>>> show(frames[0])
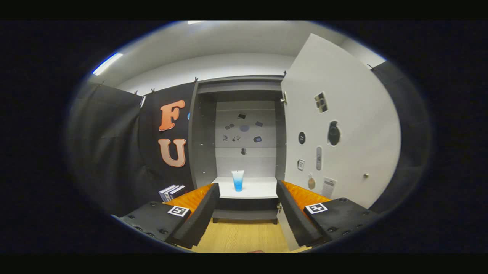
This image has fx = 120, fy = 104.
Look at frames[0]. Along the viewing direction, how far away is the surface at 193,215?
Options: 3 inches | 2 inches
3 inches
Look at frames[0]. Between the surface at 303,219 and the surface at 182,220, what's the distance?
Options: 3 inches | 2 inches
3 inches
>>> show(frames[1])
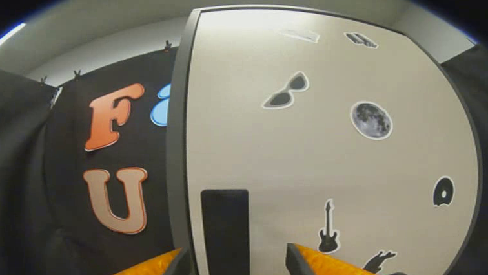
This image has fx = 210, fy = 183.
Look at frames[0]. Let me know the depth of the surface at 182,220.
2 inches.
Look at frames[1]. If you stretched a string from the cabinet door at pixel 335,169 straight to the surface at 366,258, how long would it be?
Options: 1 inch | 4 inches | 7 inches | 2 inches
4 inches
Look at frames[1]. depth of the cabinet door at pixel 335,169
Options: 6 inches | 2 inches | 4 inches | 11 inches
6 inches
